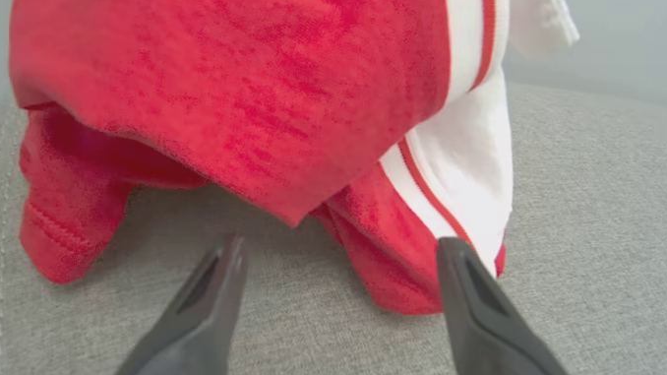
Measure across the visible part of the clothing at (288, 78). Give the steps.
Physical size: about 14.3 cm
Edges: (10, 54), (505, 98)
Size in pixels = sqrt((505 - 10)^2 + (98 - 54)^2) = 497 px
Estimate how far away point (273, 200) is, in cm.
11.3
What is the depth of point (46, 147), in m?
0.144
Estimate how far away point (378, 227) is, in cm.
14.5
